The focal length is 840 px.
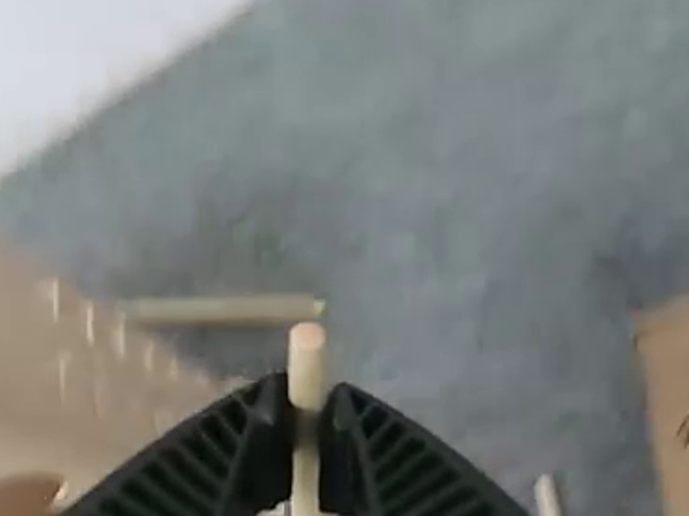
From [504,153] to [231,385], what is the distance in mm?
148

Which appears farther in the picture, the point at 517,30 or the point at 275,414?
the point at 517,30

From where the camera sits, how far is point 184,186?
408 mm

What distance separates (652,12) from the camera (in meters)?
0.34

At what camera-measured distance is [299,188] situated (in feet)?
1.24

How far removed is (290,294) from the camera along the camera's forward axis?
355 mm

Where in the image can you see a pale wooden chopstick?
[305,357]

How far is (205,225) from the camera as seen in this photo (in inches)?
15.43

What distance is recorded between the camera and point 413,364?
0.32 m

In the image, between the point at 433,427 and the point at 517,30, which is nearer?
the point at 433,427

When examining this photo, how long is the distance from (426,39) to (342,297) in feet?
0.43

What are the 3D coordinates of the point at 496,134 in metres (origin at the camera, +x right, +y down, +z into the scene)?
(0.063, -0.051, 0.345)

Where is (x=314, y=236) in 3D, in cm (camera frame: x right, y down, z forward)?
(-1.3, -0.9, 36.3)

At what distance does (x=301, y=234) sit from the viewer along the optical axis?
0.37 metres

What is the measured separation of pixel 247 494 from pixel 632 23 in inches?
11.53

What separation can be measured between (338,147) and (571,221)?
11.5cm

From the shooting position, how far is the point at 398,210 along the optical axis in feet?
1.15
